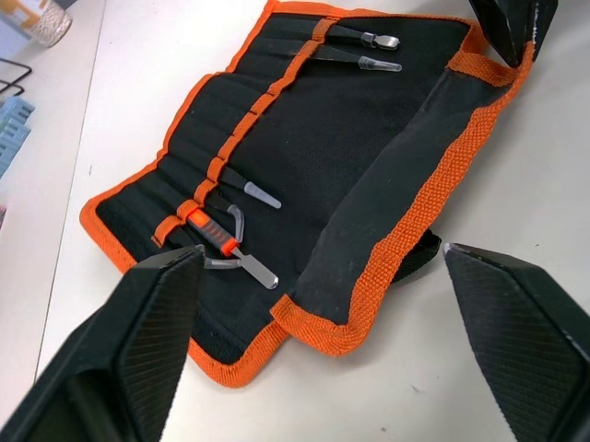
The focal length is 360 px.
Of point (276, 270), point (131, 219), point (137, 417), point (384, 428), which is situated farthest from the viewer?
point (131, 219)

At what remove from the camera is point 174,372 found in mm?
79

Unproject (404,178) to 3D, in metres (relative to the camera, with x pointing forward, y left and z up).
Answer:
(0.139, -0.043, 0.016)

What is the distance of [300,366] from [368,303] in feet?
0.12

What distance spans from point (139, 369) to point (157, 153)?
0.20 meters

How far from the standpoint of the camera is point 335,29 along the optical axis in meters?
0.21

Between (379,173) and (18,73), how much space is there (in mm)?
583

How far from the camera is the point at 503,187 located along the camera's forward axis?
12.9cm

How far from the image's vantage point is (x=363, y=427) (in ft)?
0.38

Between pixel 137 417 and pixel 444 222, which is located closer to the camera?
pixel 137 417

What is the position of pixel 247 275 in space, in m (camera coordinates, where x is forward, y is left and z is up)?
(0.165, 0.021, -0.026)

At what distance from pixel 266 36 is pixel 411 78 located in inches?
4.71

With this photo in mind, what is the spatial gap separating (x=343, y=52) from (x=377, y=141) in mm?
67

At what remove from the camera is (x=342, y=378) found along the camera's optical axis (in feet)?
0.41

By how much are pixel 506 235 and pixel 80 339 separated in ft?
0.41

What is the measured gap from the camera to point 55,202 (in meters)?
0.30

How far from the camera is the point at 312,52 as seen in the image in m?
0.21

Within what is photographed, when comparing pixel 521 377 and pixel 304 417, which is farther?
pixel 304 417

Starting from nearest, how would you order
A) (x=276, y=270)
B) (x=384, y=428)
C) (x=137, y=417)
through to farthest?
(x=137, y=417)
(x=384, y=428)
(x=276, y=270)

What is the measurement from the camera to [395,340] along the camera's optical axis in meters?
0.12

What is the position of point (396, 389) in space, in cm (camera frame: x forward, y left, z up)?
(11.6, -3.3, -5.5)

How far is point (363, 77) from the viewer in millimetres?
187
